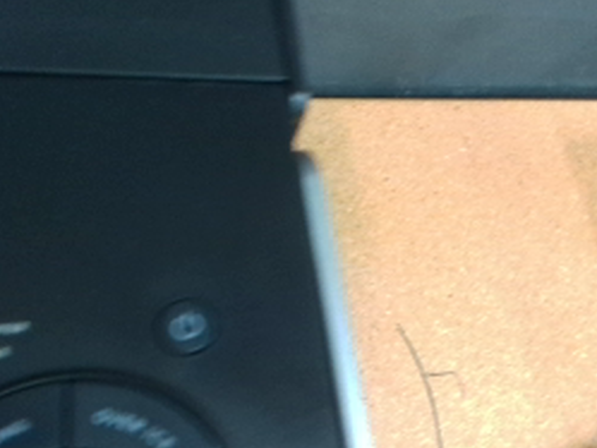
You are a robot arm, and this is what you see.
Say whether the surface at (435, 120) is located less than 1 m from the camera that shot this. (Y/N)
Y

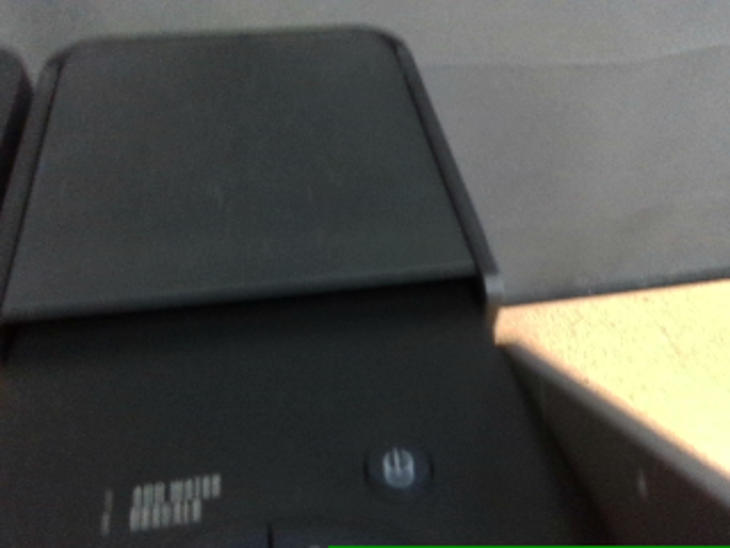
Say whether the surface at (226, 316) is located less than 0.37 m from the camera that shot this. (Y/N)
Y

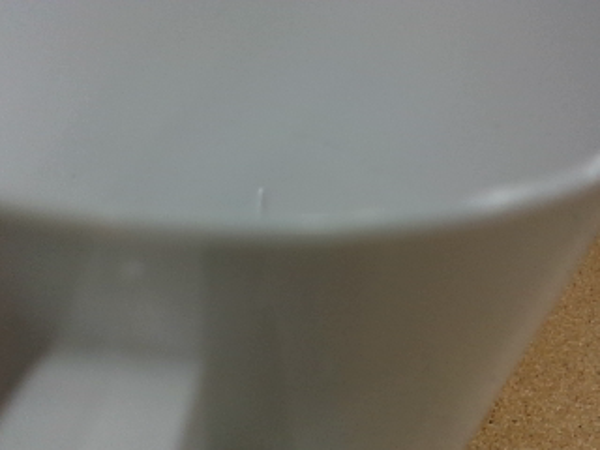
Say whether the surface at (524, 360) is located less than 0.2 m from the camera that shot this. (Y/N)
N

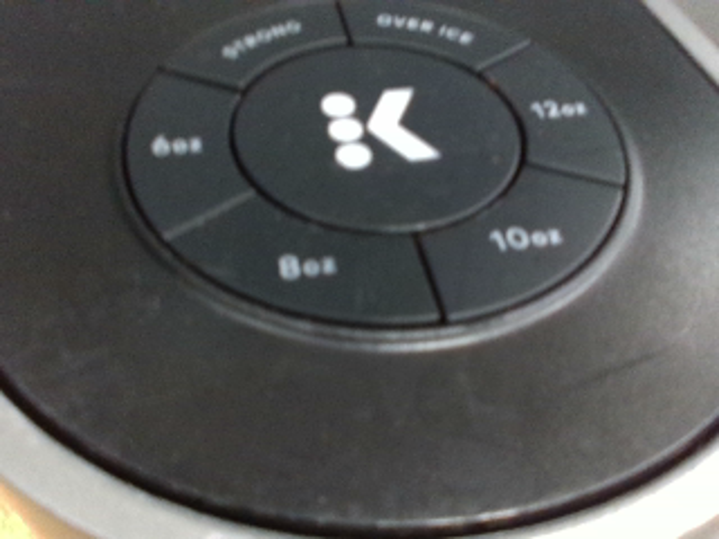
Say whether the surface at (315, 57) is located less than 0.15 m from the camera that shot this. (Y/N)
Y

